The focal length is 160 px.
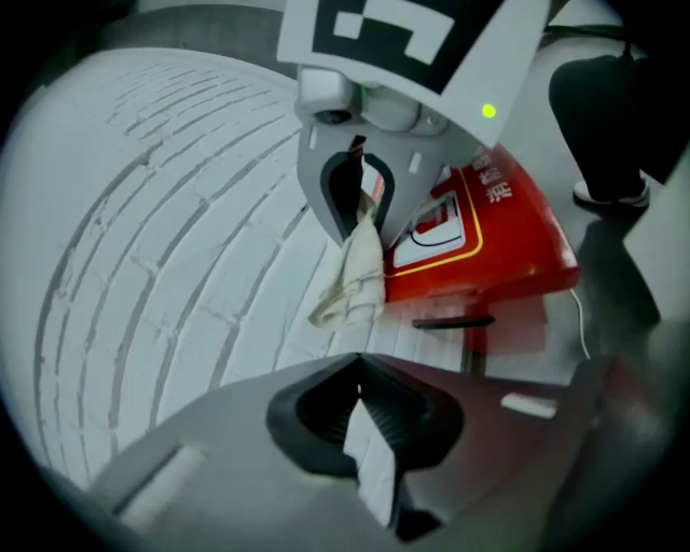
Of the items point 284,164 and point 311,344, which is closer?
point 311,344

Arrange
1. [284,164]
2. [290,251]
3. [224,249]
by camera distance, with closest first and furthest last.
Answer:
[224,249] → [290,251] → [284,164]

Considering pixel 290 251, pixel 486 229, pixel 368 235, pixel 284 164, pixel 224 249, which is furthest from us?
pixel 284 164

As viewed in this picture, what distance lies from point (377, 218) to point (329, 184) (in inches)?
1.78

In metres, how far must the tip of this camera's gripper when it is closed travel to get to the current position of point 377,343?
0.177

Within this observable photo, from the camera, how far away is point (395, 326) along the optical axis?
11.74 inches

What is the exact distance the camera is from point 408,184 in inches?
3.61

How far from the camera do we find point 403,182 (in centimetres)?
9.2

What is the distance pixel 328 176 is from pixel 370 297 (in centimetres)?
9.0

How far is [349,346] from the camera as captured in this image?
239mm

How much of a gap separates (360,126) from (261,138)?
1.037ft

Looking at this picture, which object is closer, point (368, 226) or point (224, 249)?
point (368, 226)

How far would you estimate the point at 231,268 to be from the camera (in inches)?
7.12

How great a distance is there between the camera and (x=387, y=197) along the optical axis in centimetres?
10.6

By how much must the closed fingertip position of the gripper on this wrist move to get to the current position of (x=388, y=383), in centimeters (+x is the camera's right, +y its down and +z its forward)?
(1.1, 0.3, -3.7)

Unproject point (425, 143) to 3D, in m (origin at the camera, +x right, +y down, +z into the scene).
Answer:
(0.039, -0.069, 0.068)

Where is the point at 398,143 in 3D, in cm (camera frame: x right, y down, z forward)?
(2.6, -7.2, 7.4)

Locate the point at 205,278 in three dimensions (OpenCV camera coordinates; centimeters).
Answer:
(-18.0, 0.7, 16.1)

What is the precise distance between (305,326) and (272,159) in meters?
0.301

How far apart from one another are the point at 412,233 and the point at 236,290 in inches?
8.27

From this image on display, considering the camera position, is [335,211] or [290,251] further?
[290,251]

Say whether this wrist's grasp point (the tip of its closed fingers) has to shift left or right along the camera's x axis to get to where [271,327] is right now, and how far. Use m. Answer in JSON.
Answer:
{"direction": "left", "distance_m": 0.111}

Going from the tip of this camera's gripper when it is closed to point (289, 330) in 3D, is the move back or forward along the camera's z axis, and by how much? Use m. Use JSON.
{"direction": "forward", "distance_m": 0.092}

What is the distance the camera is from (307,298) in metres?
0.227

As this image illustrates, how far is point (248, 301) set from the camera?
7.23 inches

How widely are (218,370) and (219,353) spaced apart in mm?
21

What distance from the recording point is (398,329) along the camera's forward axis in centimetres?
30.0
